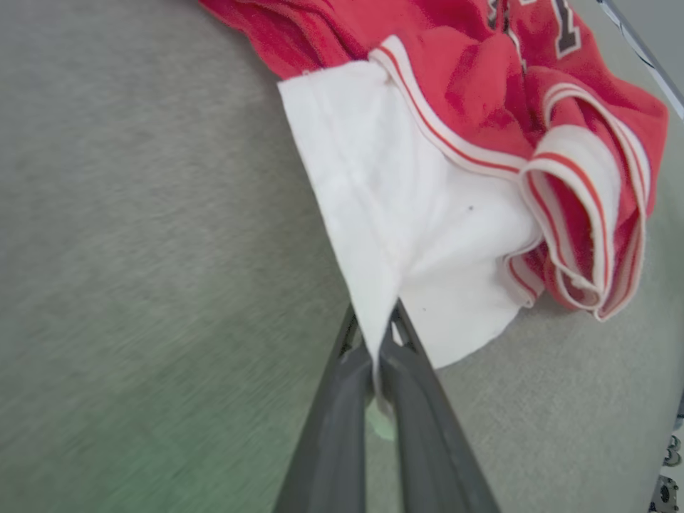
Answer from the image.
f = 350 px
spatial distance point [582, 328] to the shirt located at [481, 93] - 14.6 cm.
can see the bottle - No.
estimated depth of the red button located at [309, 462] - Red button not visible.
